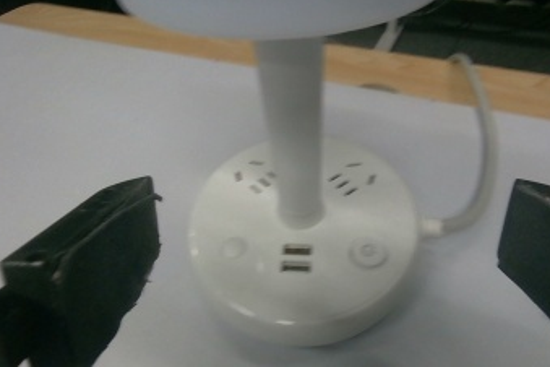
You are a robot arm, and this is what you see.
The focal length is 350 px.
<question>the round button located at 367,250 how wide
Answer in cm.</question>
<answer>1.6 centimetres</answer>
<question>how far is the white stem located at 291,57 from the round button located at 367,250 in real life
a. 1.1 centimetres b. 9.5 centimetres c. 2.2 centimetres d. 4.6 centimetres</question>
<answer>b</answer>
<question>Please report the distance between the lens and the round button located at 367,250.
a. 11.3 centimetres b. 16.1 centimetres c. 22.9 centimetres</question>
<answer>b</answer>
